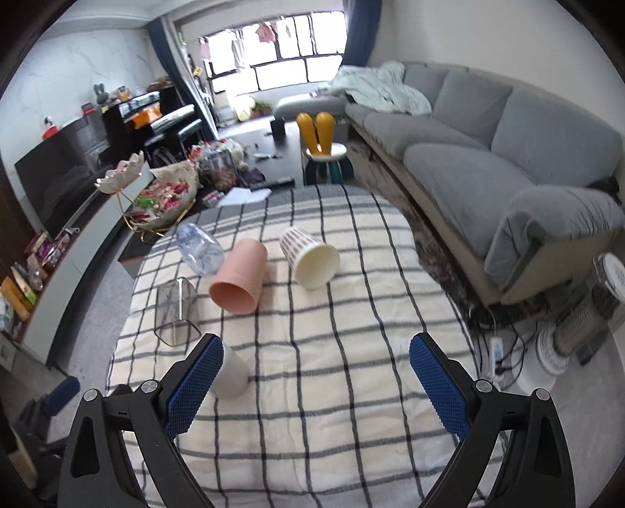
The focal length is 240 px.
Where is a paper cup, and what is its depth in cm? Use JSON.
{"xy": [313, 260], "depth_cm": 33.5}
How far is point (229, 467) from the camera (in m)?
0.196
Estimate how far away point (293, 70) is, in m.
3.355
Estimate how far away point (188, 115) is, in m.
2.254
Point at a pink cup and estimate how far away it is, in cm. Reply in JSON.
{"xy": [244, 269], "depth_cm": 32.4}
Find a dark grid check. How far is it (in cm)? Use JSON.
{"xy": [333, 422], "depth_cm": 23.2}
